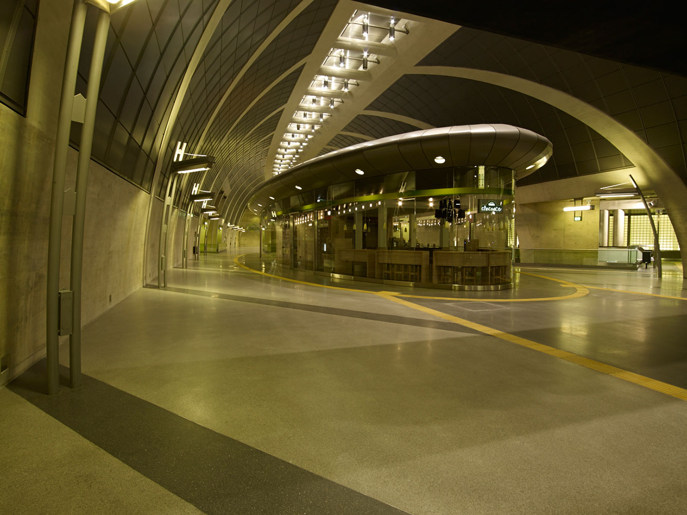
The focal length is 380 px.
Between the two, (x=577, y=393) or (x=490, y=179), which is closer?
(x=577, y=393)

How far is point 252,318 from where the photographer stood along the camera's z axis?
748 cm

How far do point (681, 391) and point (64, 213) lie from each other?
256 inches

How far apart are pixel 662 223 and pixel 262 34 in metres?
38.0

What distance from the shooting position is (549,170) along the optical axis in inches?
994

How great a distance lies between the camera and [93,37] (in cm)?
553

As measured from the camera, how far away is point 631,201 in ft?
94.8

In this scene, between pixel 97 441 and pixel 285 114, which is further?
pixel 285 114

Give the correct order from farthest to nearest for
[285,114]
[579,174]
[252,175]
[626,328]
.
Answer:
[252,175], [285,114], [579,174], [626,328]

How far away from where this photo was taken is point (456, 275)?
12.5 m

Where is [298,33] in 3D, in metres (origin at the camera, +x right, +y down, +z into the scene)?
(-2.04, -10.14, 17.20)

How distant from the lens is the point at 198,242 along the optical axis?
3186cm

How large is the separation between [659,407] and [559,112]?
2346 centimetres

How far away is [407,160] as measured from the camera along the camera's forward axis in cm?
1290

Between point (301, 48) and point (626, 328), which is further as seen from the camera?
point (301, 48)

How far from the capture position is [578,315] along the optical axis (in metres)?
8.05

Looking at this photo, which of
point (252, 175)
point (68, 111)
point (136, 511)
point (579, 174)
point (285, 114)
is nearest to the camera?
point (136, 511)

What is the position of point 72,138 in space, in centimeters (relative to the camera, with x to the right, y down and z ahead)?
(-403, -177, 564)

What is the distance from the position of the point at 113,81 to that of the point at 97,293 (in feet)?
13.2

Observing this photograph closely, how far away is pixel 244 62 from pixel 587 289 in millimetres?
15669

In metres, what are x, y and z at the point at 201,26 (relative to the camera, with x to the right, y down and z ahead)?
(-3.78, -6.15, 10.11)

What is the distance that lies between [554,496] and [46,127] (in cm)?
598

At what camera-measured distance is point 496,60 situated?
824 inches
